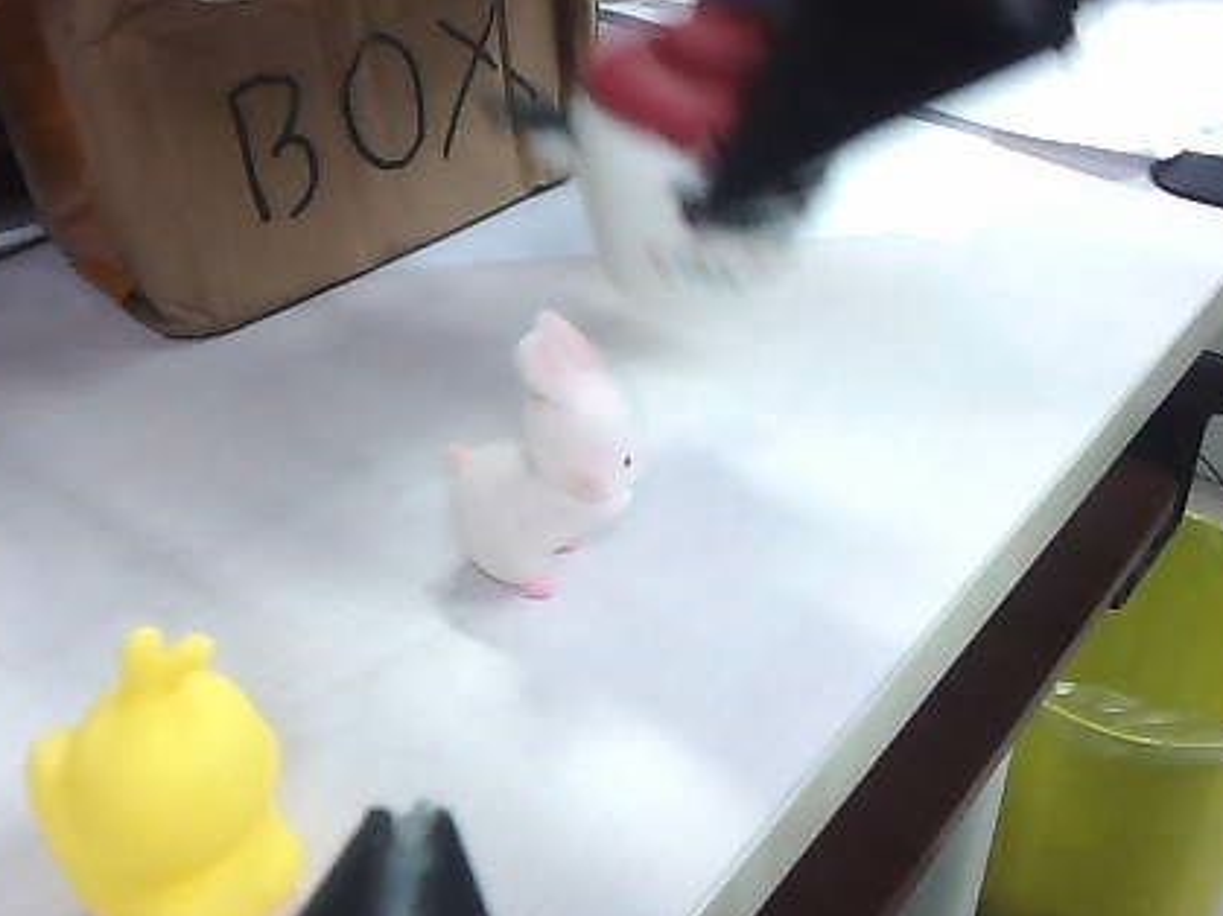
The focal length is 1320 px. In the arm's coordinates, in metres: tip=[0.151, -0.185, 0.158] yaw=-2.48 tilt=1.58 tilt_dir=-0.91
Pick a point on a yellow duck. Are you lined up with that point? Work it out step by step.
Yellow duck: pixel (173, 844)
Going straight down, the gripper lands: below the image
Offset right in the image ≈ -0.062 m
Offset up in the image ≈ 0.094 m
Image right, in the arm's axes = (cos(yaw), sin(yaw)) = (cos(-2.48), sin(-2.48)) = (-0.789, -0.614)
Image up, in the arm's axes = (-sin(yaw), cos(yaw)) = (0.614, -0.789)
Move = offset right × image right + offset up × image up = -0.062 × (-0.789, -0.614) + 0.094 × (0.614, -0.789) = (0.107, -0.036) m
Target = tip + move = (0.151, -0.185) + (0.107, -0.036) = (0.258, -0.221) m
Length of the move = √(0.107² + (-0.036)²) = 0.113 m
Lined up (within 0.02 m)? 0.113 ≥ 0.02, so no
